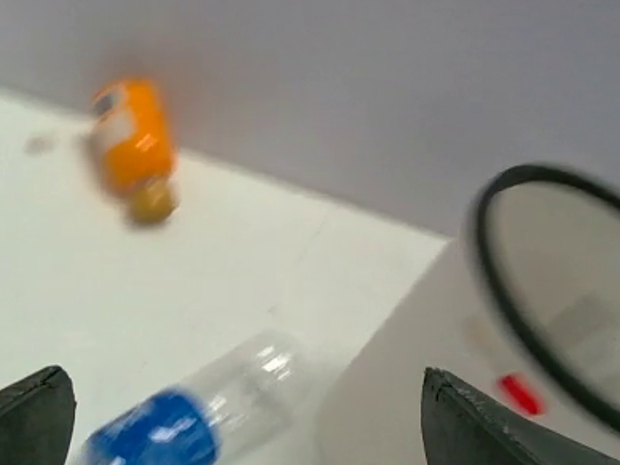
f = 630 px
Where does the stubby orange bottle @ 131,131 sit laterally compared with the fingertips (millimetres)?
Left by 115 millimetres
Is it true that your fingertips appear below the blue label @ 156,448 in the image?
No
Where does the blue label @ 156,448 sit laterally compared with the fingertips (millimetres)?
Left by 65 millimetres
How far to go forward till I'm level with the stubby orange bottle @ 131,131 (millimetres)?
Approx. 381 millimetres
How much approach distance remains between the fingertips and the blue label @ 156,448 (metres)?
Approx. 0.102 metres
